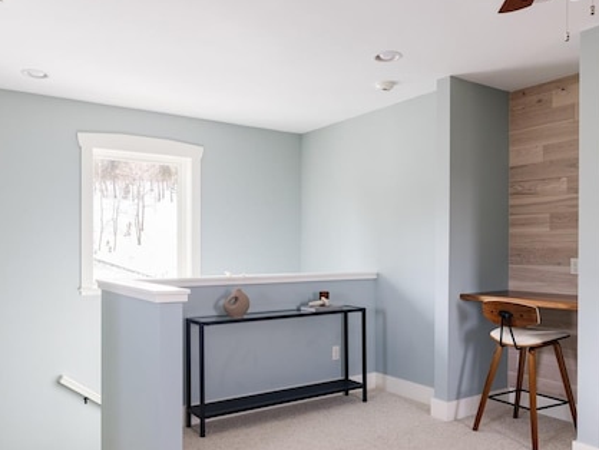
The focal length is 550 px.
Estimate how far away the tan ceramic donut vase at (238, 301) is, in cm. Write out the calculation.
Endpoints: (236, 288), (236, 317)
True size: about 19.9 cm
Size in the image = 317 - 288 = 29 px
Distance from the camera = focal length * true size / size in the image = 550 * 19.9 / 29 = 377.4 cm
